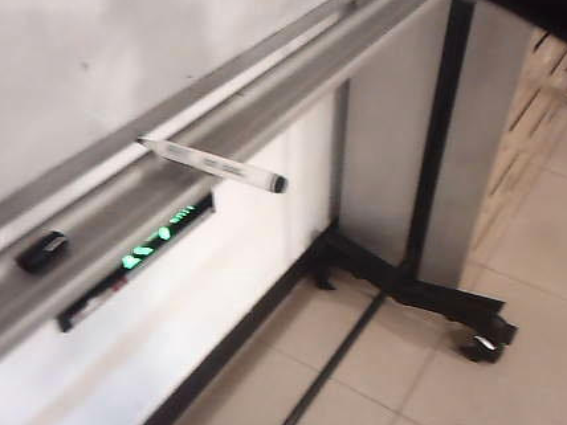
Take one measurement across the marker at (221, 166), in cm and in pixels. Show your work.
True size: about 13.3 cm
Edge pixels: (139, 142), (286, 186)
Apparent size = sqrt((286 - 139)^2 + (186 - 142)^2) = 153 px
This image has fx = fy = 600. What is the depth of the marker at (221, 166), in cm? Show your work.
Distance = focal length * true size / apparent size = 600 * 13.3 / 153 = 52.2 cm
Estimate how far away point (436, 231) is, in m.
1.503
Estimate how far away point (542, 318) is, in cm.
167.8
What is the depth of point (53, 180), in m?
0.436
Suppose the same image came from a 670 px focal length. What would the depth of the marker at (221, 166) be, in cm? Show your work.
Distance = focal length * true size / apparent size = 670 * 13.3 / 153 = 58.2 cm
